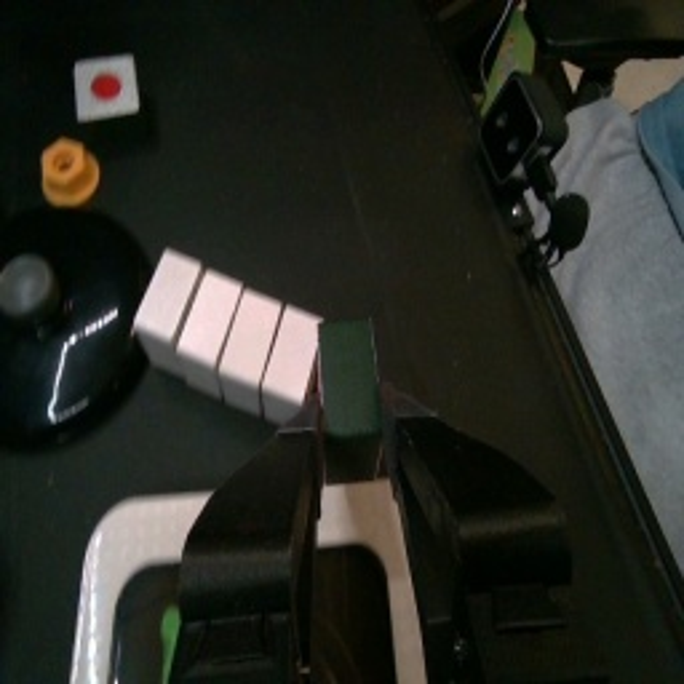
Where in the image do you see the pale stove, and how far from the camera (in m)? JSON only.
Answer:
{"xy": [113, 575], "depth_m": 0.198}

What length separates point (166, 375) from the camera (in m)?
0.272

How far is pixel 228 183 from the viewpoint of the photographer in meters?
0.335

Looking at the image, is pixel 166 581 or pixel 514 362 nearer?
pixel 166 581

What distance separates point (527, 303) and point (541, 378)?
4.7cm

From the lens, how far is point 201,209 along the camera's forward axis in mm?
324

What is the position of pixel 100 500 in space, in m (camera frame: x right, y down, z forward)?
(-0.143, 0.069, 0.244)

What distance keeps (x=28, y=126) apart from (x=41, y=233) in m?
0.101

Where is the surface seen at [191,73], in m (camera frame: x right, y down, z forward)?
(-0.136, -0.182, 0.371)

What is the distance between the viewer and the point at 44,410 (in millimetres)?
250

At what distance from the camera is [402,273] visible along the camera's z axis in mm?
322

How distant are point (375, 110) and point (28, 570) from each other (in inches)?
14.01

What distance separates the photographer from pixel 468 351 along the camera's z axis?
305 millimetres

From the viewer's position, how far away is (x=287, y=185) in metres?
0.339

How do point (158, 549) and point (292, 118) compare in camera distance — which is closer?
point (158, 549)

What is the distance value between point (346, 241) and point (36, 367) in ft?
0.709

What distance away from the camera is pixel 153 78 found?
365 millimetres
